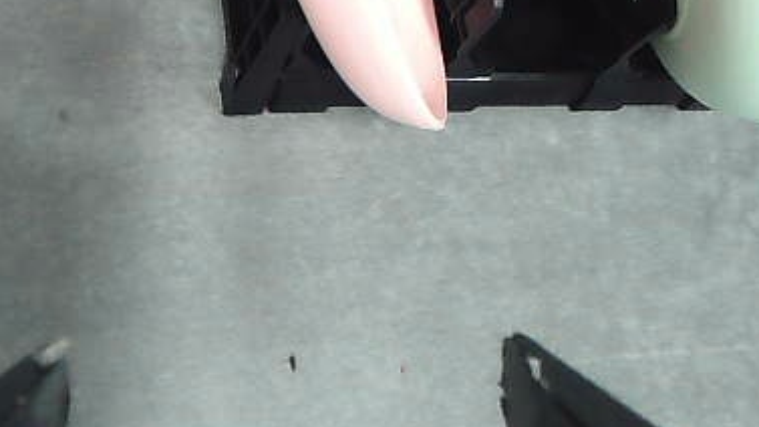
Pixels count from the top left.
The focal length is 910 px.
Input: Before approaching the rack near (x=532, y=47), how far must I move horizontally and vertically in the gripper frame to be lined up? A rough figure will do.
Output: right 4 inches; down 1 inch
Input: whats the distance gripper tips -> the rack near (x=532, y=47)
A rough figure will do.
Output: roughly 12 inches
